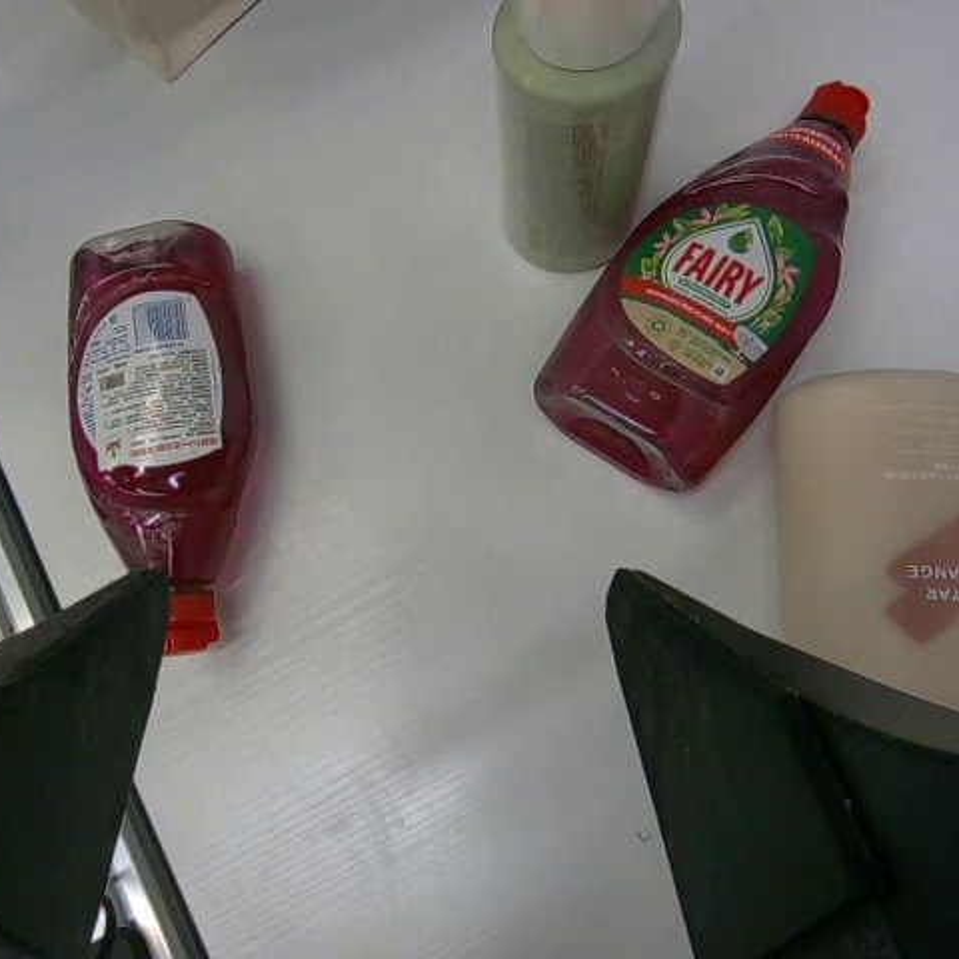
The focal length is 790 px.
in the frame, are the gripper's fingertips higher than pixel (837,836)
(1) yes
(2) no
1
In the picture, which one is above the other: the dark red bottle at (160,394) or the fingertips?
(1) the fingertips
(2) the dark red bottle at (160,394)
2
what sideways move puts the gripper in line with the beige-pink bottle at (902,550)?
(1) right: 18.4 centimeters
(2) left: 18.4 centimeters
1
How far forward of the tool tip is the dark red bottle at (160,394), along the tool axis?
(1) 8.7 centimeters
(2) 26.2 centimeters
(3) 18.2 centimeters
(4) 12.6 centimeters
3
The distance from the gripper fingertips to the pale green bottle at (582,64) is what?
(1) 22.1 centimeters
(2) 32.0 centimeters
1
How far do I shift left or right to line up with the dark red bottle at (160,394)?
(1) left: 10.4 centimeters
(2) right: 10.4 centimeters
1
